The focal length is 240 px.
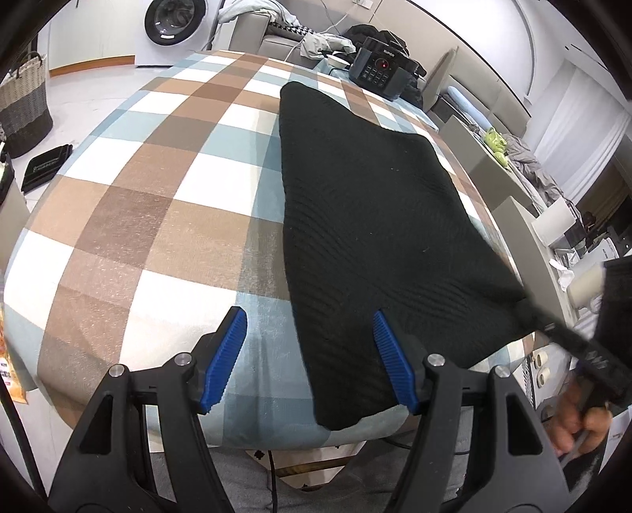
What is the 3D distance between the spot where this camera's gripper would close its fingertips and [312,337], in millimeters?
16

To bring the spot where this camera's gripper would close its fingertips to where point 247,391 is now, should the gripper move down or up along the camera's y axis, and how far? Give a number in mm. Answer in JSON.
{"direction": "down", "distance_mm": 50}

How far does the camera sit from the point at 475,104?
2.195 m

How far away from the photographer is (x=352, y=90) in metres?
0.530

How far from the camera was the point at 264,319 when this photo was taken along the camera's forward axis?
157 mm

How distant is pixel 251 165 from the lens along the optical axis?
0.235 metres

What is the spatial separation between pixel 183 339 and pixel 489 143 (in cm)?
127.5

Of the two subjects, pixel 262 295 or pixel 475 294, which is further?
pixel 475 294

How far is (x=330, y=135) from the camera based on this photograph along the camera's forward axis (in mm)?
248

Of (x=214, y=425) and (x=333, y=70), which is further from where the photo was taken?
(x=333, y=70)

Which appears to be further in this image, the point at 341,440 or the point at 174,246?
the point at 174,246

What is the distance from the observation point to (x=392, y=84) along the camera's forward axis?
879 millimetres

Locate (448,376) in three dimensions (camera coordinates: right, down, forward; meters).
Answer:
(0.046, 0.041, 0.062)

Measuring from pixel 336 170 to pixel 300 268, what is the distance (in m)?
0.112

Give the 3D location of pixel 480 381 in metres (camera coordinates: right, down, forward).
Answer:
(0.061, 0.046, 0.061)

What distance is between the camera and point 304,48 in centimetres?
116.5

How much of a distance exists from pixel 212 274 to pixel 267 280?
40 mm

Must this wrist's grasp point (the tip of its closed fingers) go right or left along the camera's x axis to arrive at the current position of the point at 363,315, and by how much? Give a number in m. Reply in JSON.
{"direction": "right", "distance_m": 0.035}

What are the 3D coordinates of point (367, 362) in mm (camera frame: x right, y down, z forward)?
(35, 65, 130)

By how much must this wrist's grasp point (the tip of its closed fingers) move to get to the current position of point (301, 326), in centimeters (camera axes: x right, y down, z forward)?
(-0.4, 1.0, 1.0)

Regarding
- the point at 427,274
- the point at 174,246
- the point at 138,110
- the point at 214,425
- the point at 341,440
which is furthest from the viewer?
the point at 138,110

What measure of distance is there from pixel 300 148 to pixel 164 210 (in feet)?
0.435

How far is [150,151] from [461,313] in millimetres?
332

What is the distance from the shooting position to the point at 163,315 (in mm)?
132

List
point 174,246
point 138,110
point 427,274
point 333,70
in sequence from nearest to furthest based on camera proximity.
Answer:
point 174,246 < point 427,274 < point 138,110 < point 333,70

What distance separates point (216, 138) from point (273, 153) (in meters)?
0.069

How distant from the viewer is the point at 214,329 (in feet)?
0.460
